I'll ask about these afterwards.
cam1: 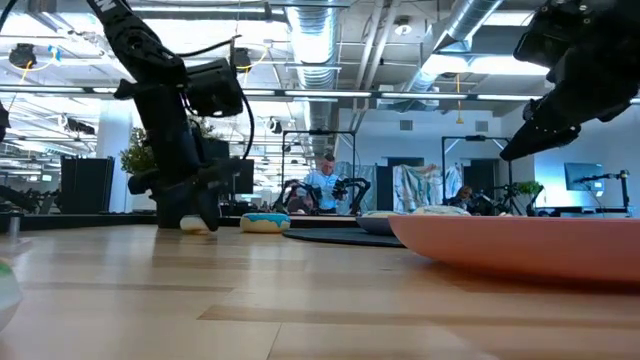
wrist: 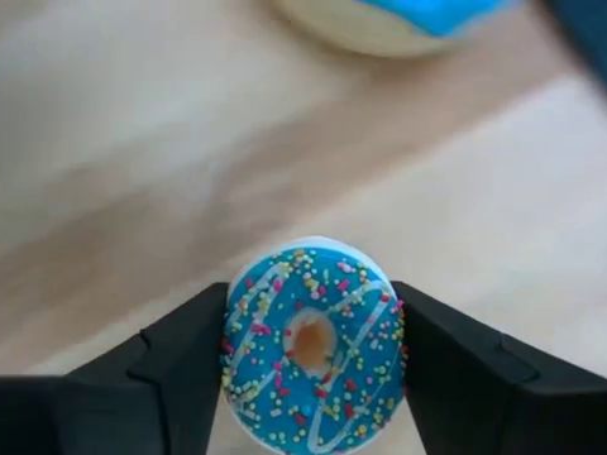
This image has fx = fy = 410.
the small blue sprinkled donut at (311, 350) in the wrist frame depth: 8.9 centimeters
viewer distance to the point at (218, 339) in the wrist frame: 8.7 centimeters
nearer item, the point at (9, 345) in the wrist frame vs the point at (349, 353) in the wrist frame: The point at (349, 353) in the wrist frame
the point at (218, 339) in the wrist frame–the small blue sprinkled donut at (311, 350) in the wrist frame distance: 2.0 centimeters
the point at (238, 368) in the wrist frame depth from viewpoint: 8.7 centimeters
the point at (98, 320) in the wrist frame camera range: 12.2 centimeters
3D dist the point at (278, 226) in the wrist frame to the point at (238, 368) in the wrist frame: 5.8 centimeters
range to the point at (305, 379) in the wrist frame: 8.8 centimeters
